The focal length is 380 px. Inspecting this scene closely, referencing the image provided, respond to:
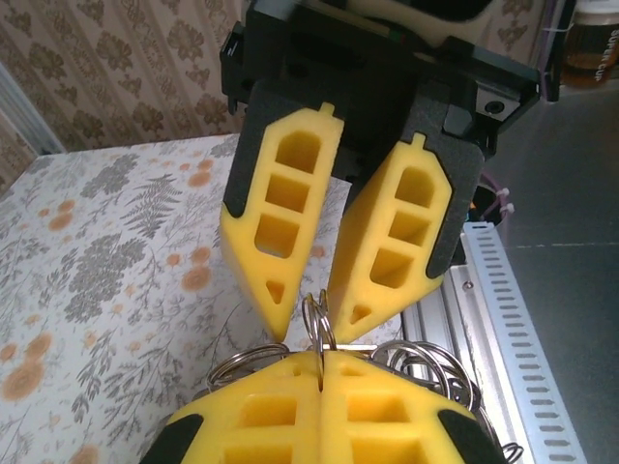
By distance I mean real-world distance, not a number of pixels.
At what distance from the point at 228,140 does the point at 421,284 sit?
26.31 inches

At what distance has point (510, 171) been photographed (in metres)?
0.546

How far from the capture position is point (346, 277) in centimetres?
10.9

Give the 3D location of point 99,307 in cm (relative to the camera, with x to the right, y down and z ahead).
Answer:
(-27.7, 9.8, 48.5)

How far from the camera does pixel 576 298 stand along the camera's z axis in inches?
15.67

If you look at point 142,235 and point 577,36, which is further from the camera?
point 577,36

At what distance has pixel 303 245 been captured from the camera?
4.01 inches

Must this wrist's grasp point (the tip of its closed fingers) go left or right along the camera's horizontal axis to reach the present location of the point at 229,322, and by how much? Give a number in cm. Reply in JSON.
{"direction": "left", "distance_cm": 9.9}

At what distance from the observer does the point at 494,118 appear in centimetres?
12.8

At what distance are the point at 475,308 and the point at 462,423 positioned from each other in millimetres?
384

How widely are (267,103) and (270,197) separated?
0.026 metres

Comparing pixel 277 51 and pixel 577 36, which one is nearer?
pixel 277 51

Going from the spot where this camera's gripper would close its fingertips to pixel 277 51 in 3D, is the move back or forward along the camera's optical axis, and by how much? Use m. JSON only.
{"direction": "forward", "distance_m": 0.018}

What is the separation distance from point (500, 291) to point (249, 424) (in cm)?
41.1

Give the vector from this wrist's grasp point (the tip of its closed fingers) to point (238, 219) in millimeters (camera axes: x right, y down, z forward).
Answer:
(-21, -38, 6)

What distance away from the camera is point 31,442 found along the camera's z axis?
14.91 inches

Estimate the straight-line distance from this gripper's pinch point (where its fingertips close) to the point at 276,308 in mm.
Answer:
20

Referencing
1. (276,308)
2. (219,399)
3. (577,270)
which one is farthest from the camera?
(577,270)

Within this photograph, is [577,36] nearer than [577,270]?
No

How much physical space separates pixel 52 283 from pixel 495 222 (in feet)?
2.010

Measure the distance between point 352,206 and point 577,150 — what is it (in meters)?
0.572

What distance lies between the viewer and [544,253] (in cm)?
44.2

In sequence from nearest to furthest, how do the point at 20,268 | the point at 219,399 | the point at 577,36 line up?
the point at 219,399 < the point at 20,268 < the point at 577,36

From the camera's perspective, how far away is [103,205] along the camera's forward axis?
0.637 m

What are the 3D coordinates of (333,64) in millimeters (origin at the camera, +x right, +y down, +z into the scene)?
(6, -50, 111)

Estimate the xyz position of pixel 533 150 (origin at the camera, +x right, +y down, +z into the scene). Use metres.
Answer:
(0.337, -0.126, 0.570)

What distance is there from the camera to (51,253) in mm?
572
